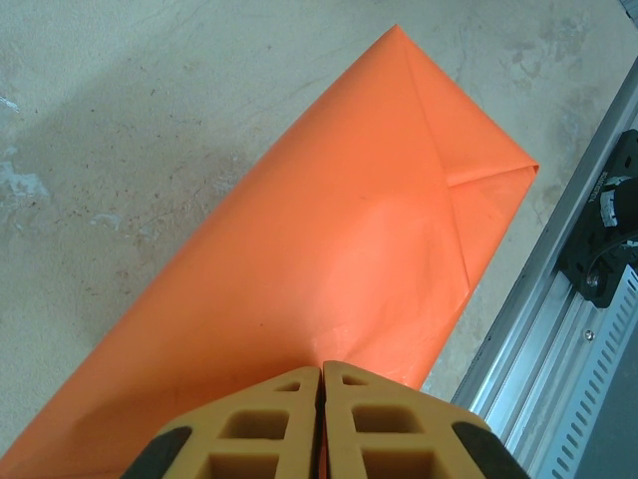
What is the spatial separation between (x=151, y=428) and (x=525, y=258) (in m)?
0.342

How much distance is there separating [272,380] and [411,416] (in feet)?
0.095

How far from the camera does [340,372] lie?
8.4cm

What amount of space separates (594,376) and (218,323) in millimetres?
404

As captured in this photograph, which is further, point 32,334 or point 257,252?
point 32,334

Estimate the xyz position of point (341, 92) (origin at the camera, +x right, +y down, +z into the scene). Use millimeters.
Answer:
(7, -41, 110)

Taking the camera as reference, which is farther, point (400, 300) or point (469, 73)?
point (469, 73)

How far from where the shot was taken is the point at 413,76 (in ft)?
0.380

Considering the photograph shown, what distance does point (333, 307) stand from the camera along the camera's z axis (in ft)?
0.315

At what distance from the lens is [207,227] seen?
9.4 cm

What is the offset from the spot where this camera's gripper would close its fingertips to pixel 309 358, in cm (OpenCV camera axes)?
(-0.2, -0.5, 0.0)

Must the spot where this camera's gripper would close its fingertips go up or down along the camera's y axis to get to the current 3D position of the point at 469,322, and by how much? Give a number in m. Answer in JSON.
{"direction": "down", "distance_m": 0.034}

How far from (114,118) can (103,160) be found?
0.085 feet

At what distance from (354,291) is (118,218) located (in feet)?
0.561

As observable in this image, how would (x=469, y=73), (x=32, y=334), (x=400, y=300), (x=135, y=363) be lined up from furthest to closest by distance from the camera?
(x=469, y=73), (x=32, y=334), (x=400, y=300), (x=135, y=363)

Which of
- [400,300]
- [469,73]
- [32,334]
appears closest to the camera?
[400,300]

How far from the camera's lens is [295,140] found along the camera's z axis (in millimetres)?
103

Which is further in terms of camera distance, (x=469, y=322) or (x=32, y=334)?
(x=469, y=322)

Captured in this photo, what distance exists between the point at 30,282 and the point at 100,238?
3.9 centimetres

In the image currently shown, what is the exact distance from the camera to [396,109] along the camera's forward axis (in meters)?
0.110

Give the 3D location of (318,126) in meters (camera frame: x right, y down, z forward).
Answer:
(0.001, -0.030, 0.104)

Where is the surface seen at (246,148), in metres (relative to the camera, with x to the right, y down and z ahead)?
(-0.044, -0.057, 0.251)

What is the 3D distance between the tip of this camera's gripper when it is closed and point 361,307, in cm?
2.0

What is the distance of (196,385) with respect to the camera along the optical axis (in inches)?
3.35

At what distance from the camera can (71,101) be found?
21.4 cm

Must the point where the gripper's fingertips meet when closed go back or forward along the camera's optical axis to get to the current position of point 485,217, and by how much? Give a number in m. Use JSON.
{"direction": "forward", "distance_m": 0.026}

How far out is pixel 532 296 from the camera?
0.339m
